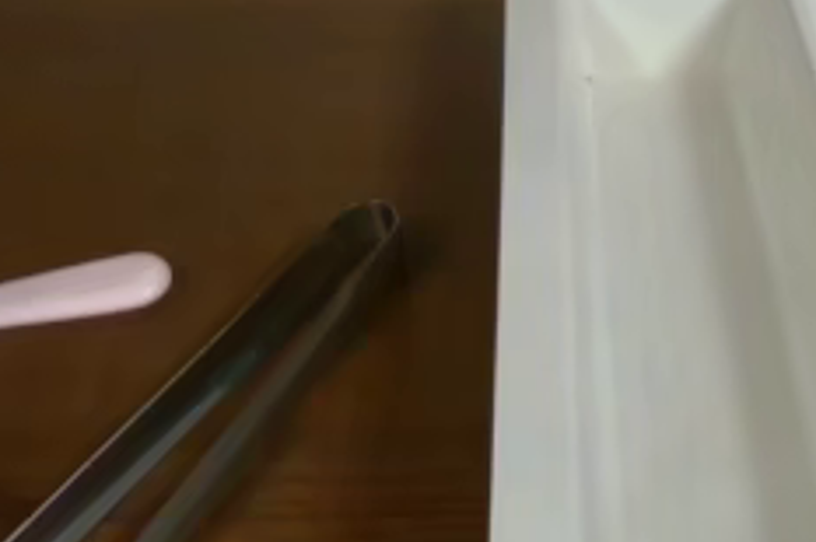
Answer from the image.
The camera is 22.6 cm above the table.
